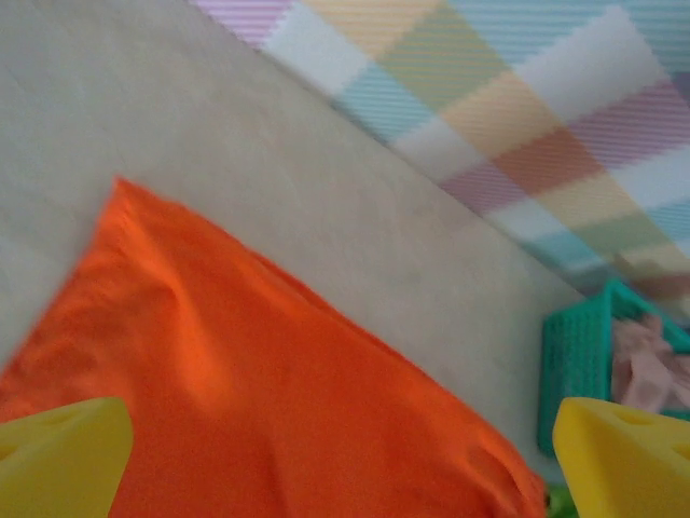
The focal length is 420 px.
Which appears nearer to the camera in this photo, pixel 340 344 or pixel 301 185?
pixel 340 344

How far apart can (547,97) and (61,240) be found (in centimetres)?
41.8

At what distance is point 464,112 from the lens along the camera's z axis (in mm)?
425

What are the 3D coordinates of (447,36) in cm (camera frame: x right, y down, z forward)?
(9.2, -19.0, 35.6)

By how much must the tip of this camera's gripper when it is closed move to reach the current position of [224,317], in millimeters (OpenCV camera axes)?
(-82, 6, 211)

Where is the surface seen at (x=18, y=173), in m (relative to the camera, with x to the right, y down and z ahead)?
(-0.216, -0.059, 0.283)

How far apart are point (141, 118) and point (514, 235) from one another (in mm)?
494

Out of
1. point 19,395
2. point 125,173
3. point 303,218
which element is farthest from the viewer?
point 303,218

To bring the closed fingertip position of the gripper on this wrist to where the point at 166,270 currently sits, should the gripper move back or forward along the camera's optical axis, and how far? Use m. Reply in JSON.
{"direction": "forward", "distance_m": 0.198}

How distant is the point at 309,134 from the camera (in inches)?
17.12

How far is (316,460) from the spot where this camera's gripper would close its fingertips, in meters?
0.280

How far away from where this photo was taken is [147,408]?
277 millimetres

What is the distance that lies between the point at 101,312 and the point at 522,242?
54.3 centimetres

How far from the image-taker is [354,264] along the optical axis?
0.438 metres

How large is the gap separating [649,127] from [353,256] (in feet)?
0.992

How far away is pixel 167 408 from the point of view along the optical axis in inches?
11.23

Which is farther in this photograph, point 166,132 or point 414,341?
point 414,341

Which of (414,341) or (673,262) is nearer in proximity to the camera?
(414,341)

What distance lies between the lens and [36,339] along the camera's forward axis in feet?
0.872

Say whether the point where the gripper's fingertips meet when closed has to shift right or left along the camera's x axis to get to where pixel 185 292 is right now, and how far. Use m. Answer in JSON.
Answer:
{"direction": "left", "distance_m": 0.106}

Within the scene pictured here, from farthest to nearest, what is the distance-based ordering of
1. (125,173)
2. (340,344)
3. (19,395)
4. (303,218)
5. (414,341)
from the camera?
1. (414,341)
2. (303,218)
3. (340,344)
4. (125,173)
5. (19,395)

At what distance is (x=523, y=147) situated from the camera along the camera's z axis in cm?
44.9

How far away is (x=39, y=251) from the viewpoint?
11.10 inches

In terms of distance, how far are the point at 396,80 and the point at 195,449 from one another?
0.363 m

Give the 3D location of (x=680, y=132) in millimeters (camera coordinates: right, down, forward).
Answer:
(314, -118, 384)

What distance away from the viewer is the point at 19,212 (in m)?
0.280

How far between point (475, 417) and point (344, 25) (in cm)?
38.8
